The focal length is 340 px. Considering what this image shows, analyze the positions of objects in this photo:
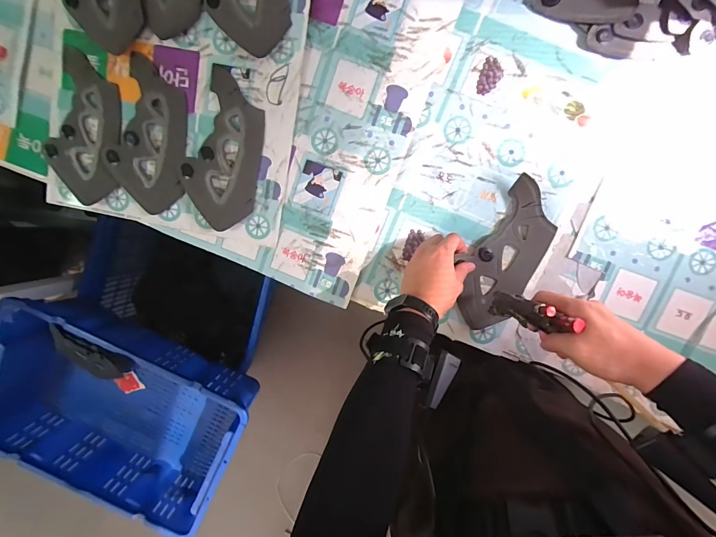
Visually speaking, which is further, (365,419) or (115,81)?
(115,81)

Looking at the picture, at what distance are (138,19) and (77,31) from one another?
0.340 ft

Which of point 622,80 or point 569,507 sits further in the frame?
point 622,80

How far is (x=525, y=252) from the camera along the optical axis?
507mm

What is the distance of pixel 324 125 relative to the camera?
50.5 cm

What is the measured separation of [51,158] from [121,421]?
848mm

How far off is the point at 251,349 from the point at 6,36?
79.9cm

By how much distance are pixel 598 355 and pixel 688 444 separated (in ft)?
0.321

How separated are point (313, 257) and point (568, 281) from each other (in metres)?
0.395

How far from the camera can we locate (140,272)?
3.906 ft

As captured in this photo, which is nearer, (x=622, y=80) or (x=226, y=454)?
(x=622, y=80)

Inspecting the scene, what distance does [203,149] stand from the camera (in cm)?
52.3

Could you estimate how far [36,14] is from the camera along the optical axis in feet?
1.747

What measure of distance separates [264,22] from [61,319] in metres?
0.850

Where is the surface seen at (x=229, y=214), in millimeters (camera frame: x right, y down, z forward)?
(-203, -86, 528)

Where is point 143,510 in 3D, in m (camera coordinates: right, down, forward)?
(-0.582, 0.658, 0.912)

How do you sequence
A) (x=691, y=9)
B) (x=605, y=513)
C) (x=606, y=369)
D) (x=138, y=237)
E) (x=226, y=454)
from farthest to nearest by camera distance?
(x=138, y=237) > (x=226, y=454) > (x=691, y=9) > (x=606, y=369) > (x=605, y=513)

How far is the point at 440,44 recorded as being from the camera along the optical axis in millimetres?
473

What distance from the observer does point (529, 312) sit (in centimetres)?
39.4

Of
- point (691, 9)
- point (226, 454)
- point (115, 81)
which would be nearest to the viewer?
point (691, 9)

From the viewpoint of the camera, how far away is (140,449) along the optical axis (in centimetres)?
104.3

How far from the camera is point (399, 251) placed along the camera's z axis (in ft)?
1.721

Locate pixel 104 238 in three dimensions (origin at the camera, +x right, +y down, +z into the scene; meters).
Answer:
(-0.782, -0.092, 1.036)
